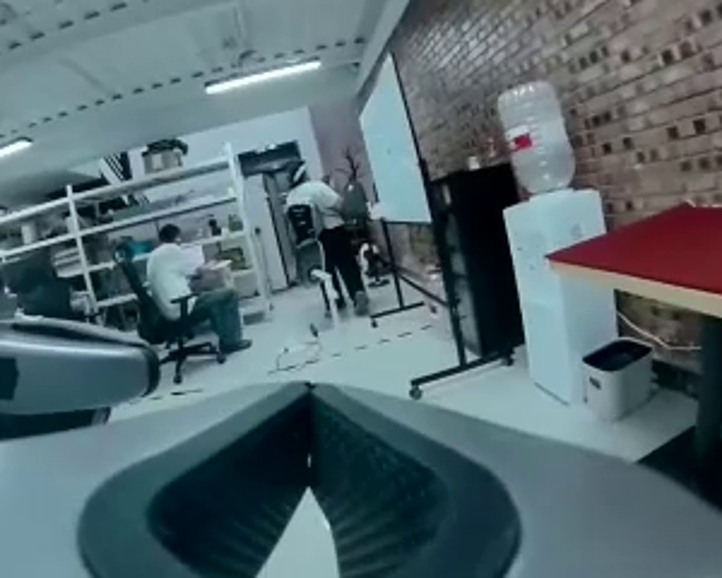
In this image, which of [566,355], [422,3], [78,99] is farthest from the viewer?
[78,99]

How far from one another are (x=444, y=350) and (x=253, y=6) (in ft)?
9.70

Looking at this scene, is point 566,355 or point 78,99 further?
point 78,99

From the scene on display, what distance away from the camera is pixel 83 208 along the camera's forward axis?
3348 mm

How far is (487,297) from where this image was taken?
6.364 feet

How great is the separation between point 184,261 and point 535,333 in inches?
99.74

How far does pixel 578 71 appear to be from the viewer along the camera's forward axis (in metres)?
1.19

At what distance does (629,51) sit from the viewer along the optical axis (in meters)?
0.95

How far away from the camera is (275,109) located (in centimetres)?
366.0

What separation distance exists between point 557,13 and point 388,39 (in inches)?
78.35

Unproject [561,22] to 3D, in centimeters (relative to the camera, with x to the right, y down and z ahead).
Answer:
(85.5, -101.7, 114.2)

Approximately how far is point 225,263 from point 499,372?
8.291ft

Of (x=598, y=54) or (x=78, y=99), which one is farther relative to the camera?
(x=78, y=99)

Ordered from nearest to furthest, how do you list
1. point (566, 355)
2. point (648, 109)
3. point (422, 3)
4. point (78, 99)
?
1. point (648, 109)
2. point (566, 355)
3. point (422, 3)
4. point (78, 99)

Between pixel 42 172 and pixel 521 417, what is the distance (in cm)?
493.6

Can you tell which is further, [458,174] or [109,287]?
[109,287]

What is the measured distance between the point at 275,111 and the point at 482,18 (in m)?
2.73

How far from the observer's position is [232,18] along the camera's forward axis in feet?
7.76

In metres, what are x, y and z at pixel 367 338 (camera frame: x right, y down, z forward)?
(0.047, 0.364, 2.722)

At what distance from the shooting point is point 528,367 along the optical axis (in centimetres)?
180.3

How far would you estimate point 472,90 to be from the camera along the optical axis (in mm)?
1920

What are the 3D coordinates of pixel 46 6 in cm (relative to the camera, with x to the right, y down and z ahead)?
(-206.3, -177.7, 138.9)

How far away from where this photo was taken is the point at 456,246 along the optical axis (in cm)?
192.2
